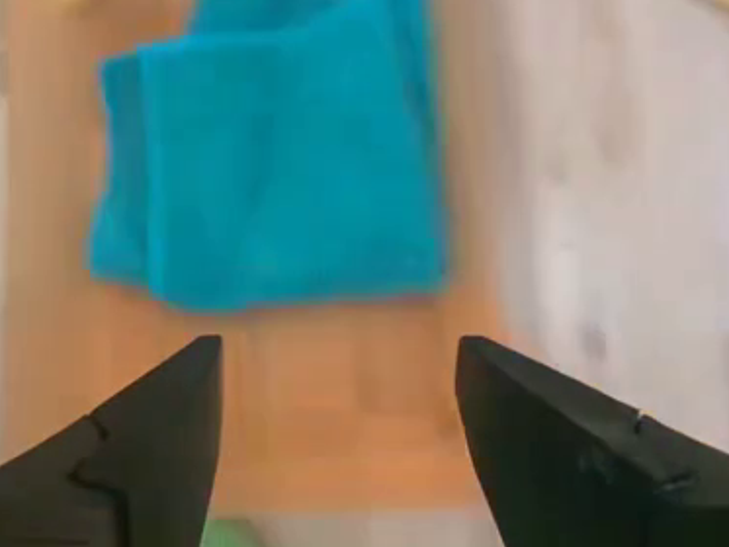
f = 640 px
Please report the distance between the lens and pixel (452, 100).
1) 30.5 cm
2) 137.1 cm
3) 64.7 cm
1)
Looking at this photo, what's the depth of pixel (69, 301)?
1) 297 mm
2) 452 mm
1)
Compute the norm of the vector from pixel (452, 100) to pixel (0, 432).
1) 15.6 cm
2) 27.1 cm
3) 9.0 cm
2)
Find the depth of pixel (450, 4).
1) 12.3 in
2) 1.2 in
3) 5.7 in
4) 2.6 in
1)
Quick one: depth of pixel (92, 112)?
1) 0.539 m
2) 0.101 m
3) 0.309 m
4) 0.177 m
3)
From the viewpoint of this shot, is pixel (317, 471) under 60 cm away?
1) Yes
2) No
1)
